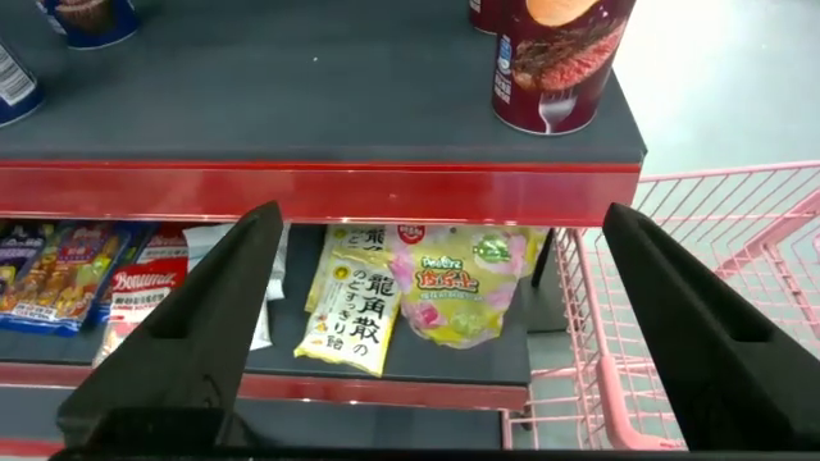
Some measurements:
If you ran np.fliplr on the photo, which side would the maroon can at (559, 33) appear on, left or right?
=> left
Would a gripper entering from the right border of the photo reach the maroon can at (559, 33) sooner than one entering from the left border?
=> yes
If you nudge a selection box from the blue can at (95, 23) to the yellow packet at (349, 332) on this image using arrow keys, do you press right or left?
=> right
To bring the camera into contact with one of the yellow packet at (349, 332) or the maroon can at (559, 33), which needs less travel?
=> the maroon can
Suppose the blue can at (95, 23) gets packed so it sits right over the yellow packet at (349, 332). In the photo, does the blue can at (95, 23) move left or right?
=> right
